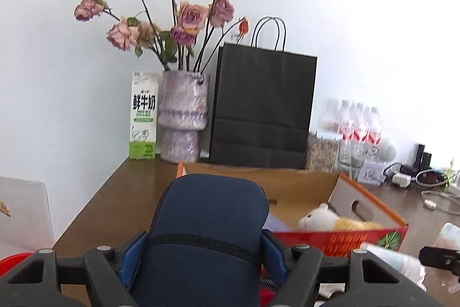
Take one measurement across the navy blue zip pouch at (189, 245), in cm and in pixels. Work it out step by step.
True span ≈ 6.1 cm
Edge pixels: (143, 241), (262, 252)
Span in the image = √((262 − 143)² + (252 − 241)²) = 120 px
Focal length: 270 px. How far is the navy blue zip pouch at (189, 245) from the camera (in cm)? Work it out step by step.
Distance = focal length × true span / span in the image = 270 × 6.1 / 120 = 13.7 cm
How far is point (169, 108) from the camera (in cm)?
65.4
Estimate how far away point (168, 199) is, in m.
0.149
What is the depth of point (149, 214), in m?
0.432
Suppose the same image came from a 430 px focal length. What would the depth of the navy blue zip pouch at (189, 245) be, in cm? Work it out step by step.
Distance = focal length × true span / span in the image = 430 × 6.1 / 120 = 21.9 cm
